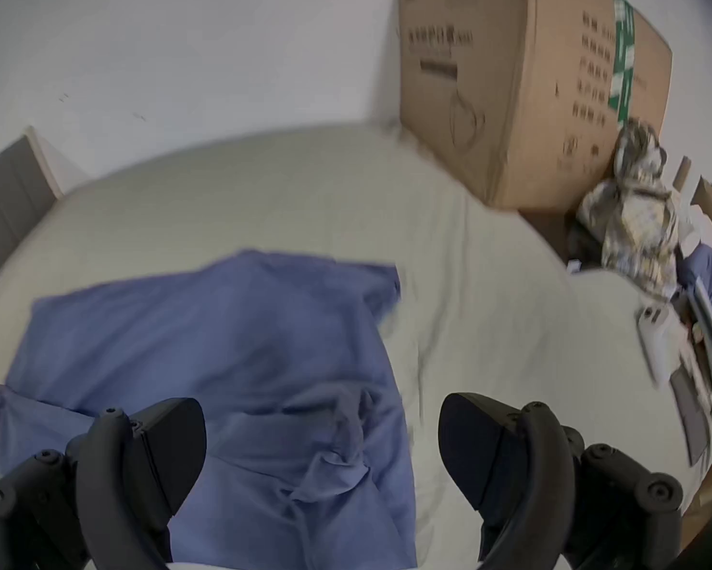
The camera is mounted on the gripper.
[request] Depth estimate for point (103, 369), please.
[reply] That's 218 millimeters.
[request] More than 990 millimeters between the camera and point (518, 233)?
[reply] no
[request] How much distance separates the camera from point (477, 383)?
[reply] It's 241 millimeters away.
